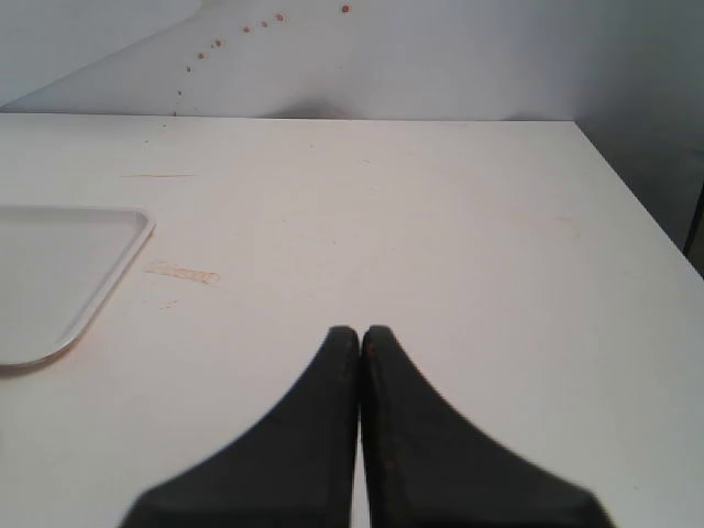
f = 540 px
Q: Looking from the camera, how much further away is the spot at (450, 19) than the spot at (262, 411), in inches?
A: 14.2
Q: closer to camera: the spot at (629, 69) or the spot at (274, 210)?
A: spot at (274, 210)
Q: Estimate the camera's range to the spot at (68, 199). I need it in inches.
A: 22.0
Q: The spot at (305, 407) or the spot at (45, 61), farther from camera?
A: spot at (45, 61)
